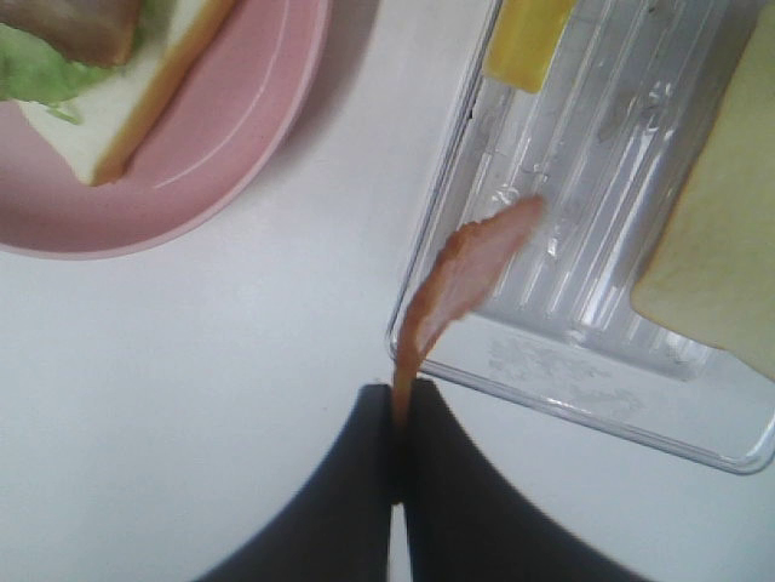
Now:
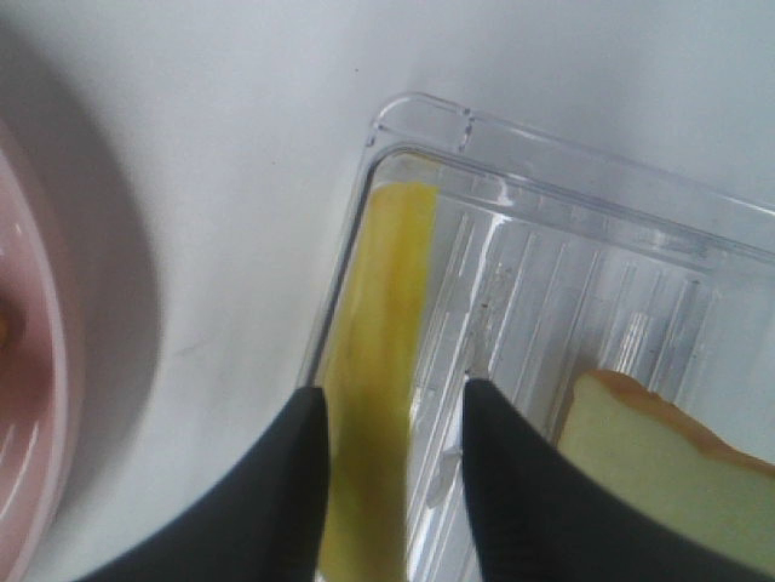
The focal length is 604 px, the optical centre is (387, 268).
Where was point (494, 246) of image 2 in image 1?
out of view
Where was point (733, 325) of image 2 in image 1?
out of view
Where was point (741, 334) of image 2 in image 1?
out of view
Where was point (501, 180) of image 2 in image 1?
out of view
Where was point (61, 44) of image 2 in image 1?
out of view
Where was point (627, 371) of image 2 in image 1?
out of view
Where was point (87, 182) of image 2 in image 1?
out of view
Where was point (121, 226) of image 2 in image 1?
out of view
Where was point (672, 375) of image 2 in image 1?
out of view
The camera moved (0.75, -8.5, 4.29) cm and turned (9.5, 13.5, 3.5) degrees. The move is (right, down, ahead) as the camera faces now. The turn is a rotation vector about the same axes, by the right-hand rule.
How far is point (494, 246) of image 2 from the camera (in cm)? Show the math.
In image 1: out of view, so can't triangulate
Depth ≈ 18.5 cm
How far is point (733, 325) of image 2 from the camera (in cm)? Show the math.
In image 1: out of view, so can't triangulate
Depth ≈ 20.2 cm
